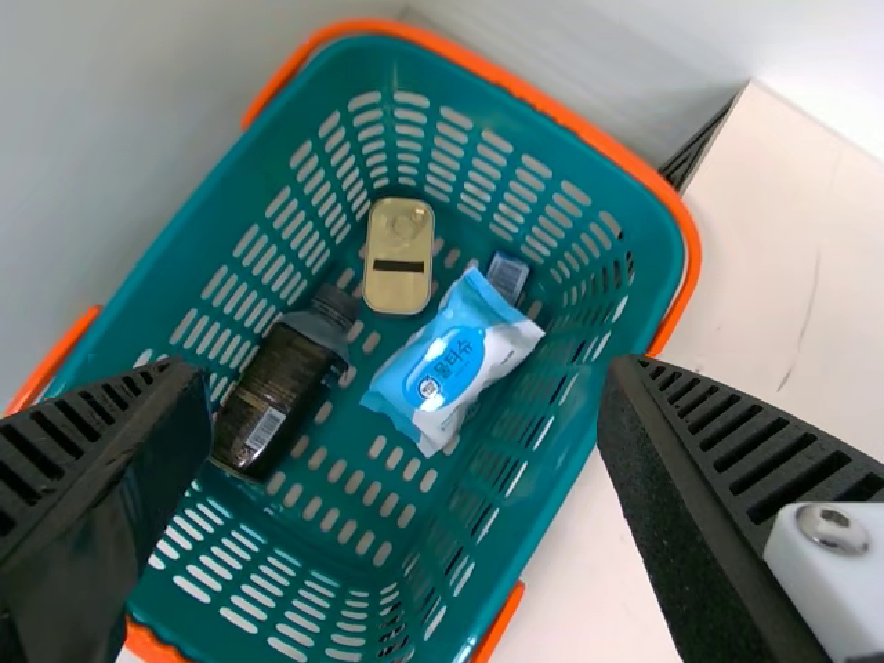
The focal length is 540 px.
[request] To get to the dark bottle in this view, which way must the wet wipes pack slide, left or right?
a) right b) left
[reply] b
[request] In the robot's view, is the wet wipes pack wider than 10 centimeters?
a) Yes b) No
[reply] b
[request] Is the dark bottle narrower than a width of 3 centimeters?
a) Yes b) No
[reply] b
